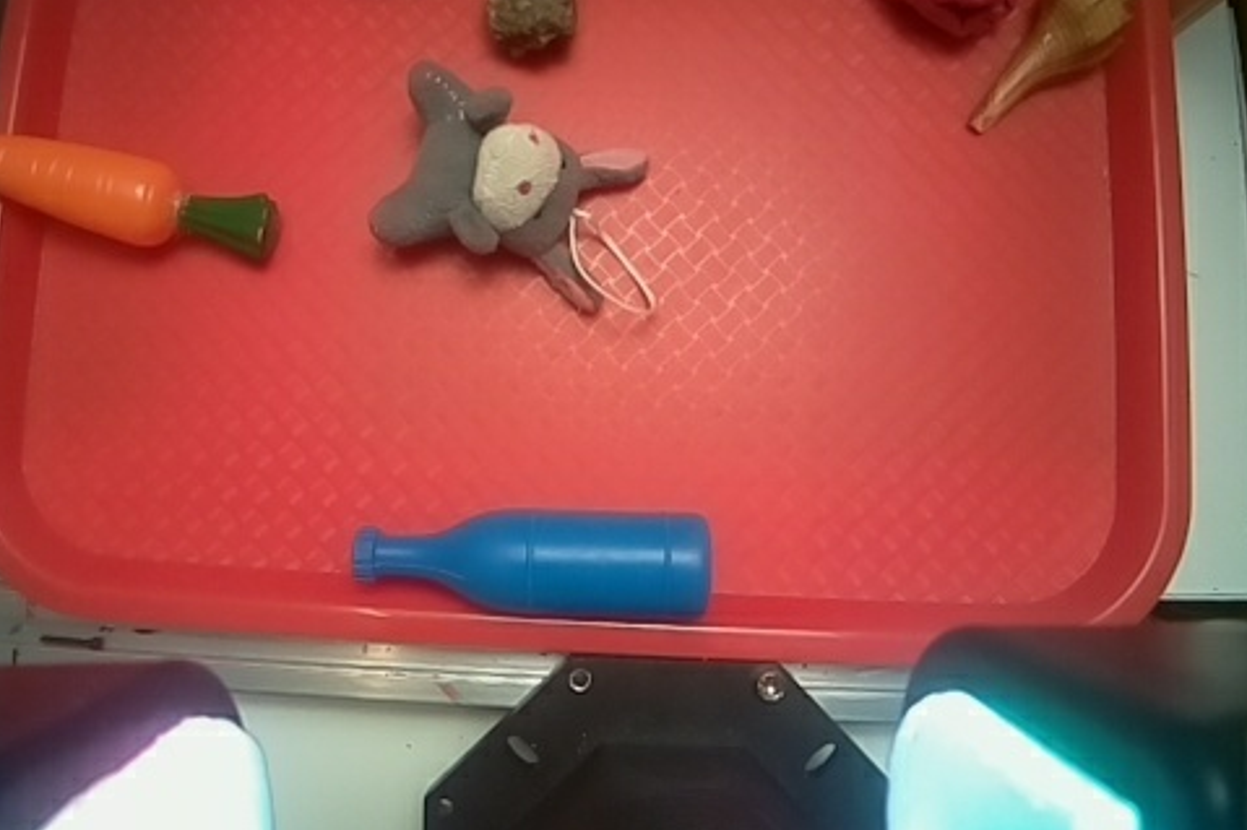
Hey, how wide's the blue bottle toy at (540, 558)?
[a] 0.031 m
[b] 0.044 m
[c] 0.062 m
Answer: [a]
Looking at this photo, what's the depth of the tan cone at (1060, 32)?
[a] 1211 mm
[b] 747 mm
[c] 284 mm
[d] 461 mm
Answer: [c]
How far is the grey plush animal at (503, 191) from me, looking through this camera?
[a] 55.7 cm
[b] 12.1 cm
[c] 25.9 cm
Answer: [c]
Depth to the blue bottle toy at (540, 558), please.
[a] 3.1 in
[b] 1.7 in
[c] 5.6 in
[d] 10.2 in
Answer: [d]
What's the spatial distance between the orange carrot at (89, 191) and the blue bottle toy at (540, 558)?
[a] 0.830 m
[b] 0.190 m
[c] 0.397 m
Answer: [b]
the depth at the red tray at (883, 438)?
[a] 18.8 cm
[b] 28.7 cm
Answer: [b]
